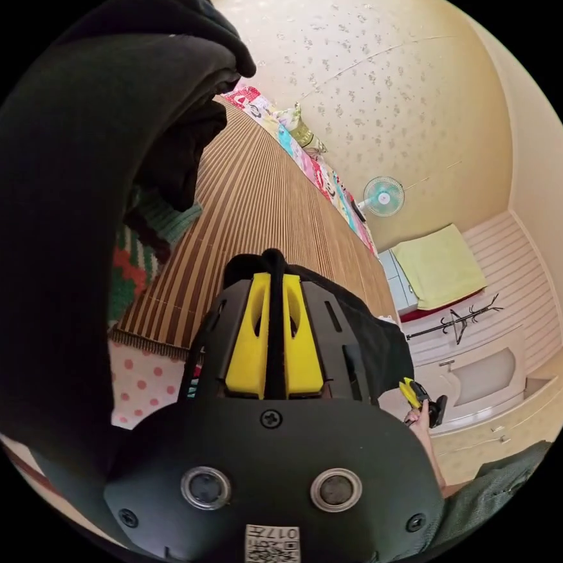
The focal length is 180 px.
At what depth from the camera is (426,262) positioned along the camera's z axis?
2153 millimetres

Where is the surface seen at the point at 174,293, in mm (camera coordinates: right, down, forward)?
(-134, 16, 203)

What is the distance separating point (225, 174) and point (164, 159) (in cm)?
27.3

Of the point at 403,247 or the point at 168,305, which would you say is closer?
the point at 168,305

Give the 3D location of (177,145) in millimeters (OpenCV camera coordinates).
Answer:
(-104, -135, 132)

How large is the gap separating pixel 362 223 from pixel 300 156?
38.68 inches

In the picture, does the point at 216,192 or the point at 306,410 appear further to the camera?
the point at 216,192

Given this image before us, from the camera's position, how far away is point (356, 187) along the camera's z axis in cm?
181.4

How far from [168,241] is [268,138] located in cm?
81.0

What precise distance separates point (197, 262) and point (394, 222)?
2.734 m

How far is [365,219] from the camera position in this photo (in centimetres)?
174.0

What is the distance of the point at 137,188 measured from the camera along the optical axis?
0.141 meters

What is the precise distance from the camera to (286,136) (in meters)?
0.993

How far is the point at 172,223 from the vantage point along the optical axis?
0.206 m

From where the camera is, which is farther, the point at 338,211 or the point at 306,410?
the point at 338,211

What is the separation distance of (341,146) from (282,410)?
2.011m

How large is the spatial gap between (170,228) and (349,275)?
2.381ft

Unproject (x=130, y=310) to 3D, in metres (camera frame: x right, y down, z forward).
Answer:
(-0.166, 0.033, 0.156)

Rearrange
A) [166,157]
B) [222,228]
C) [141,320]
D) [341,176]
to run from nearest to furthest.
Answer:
[166,157], [141,320], [222,228], [341,176]

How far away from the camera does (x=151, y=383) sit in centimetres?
14.8

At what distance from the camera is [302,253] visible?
516 millimetres

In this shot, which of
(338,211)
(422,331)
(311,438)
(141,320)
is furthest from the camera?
(422,331)

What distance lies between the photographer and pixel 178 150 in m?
0.134
